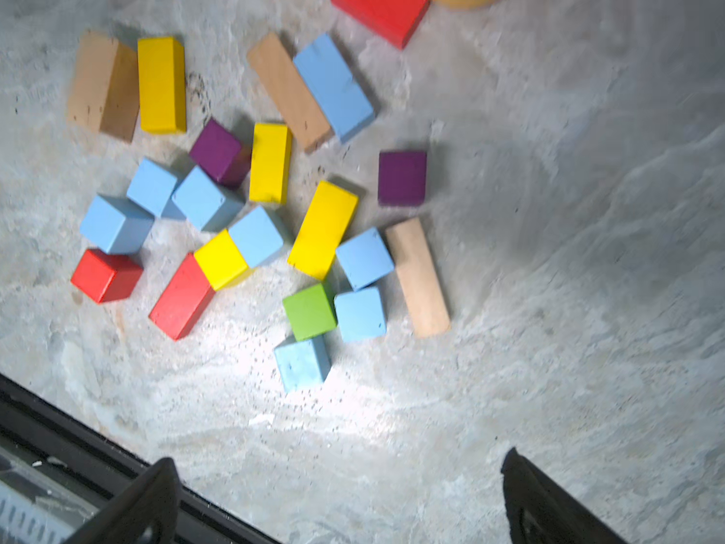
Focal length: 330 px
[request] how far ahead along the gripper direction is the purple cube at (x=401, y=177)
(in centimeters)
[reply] 15.1 cm in the pointing direction.
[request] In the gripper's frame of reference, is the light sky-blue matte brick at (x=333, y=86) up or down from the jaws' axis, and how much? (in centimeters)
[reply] The gripper should go 10.3 cm up.
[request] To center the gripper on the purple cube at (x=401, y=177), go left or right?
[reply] Right, no doubt.
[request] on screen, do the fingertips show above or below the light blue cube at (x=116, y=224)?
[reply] In the frame, the fingertips are below the light blue cube at (x=116, y=224).
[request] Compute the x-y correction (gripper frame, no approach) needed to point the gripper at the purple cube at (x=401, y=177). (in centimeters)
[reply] The alignment correction needed for the purple cube at (x=401, y=177) in the end effector's frame is 4.1 cm right and 5.4 cm up.
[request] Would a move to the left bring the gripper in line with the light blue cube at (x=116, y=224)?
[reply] Yep
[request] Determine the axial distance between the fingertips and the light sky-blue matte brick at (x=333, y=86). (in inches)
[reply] 7.6 in in the pointing direction.
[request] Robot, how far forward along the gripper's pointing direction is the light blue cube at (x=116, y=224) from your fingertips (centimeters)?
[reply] 16.6 cm in the pointing direction.
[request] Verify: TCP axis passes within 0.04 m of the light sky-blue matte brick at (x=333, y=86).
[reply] Nope
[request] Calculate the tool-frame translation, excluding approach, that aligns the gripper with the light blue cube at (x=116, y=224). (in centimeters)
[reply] Move the gripper 15.8 cm left and 2.1 cm up.
